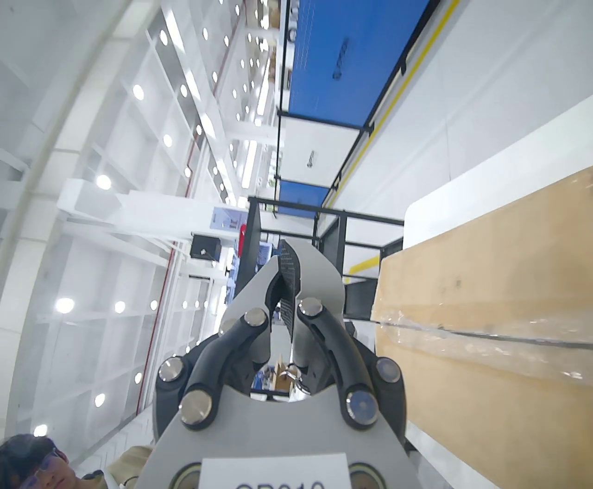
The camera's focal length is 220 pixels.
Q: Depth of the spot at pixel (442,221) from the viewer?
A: approx. 508 millimetres
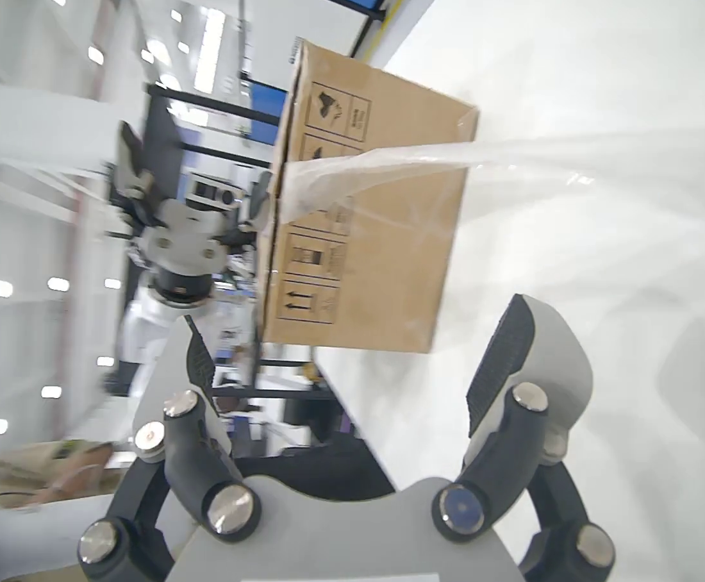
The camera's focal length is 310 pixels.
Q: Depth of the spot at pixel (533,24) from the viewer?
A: approx. 223 millimetres
